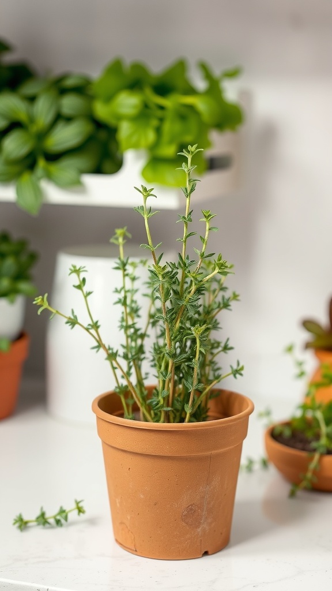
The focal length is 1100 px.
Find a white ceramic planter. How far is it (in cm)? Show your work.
Pixel: (74, 344)
Endpoints: (69, 420), (101, 246)
Apparent span = sqrt((101 - 69)**2 + (420 - 246)**2) = 177 px
Real span ~ 15.8 cm
Depth = focal length * real span / apparent span = 1100 * 15.8 / 177 = 98.2 cm
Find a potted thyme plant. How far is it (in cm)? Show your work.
Pixel: (180, 405)
Endpoints: (173, 556), (183, 151)
Apparent span = sqrt((183 - 173)**2 + (556 - 151)**2) = 405 px
Real span ~ 26.2 cm
Depth = focal length * real span / apparent span = 1100 * 26.2 / 405 = 71.2 cm
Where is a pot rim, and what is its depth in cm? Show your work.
Pixel: (172, 425)
Endpoints: (97, 416), (252, 412)
Apparent span = sqrt((252 - 97)**2 + (416 - 412)**2) = 155 px
Real span ~ 9.8 cm
Depth = focal length * real span / apparent span = 1100 * 9.8 / 155 = 69.5 cm
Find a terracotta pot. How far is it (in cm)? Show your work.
Pixel: (172, 477)
Endpoints: (152, 557), (221, 390)
Apparent span = sqrt((221 - 152)**2 + (557 - 390)**2) = 181 px
Real span ~ 11.6 cm
Depth = focal length * real span / apparent span = 1100 * 11.6 / 181 = 70.5 cm
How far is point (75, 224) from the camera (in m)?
1.15
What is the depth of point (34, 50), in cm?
114.1
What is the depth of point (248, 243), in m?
1.08
